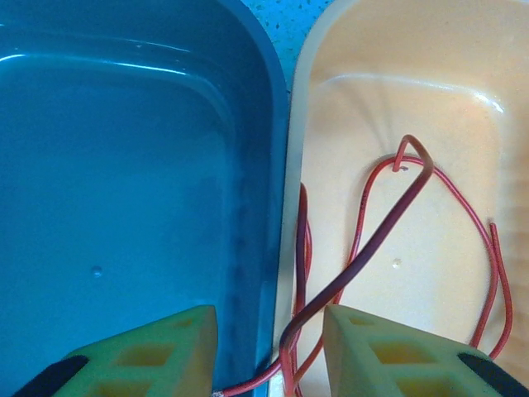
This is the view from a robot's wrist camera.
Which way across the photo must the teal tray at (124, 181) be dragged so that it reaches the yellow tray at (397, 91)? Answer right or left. Right.
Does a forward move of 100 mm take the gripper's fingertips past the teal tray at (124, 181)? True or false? True.
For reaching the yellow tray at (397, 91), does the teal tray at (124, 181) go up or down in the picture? Up.
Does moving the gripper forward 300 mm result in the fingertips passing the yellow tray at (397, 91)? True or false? True.
